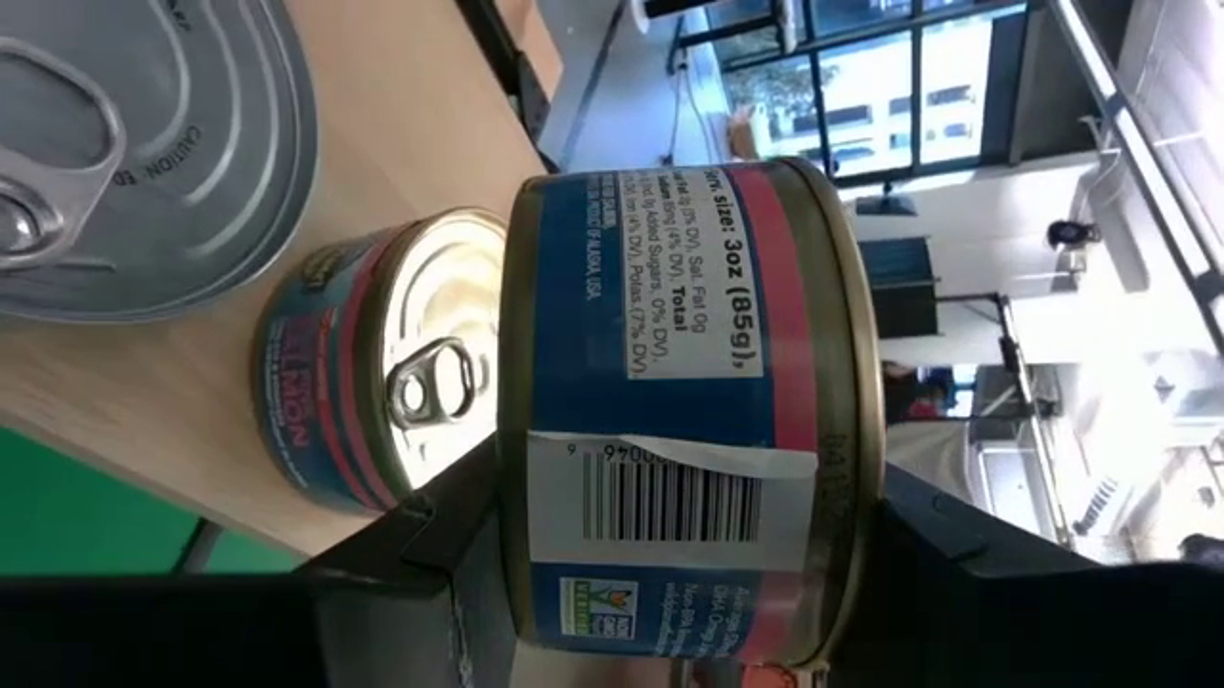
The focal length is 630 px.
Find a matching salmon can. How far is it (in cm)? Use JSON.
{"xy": [691, 417], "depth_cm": 7.6}
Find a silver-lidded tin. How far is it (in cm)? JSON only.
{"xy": [375, 337], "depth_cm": 13.4}
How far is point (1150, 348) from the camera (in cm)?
342.7
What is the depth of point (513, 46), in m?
0.543
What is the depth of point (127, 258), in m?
0.098
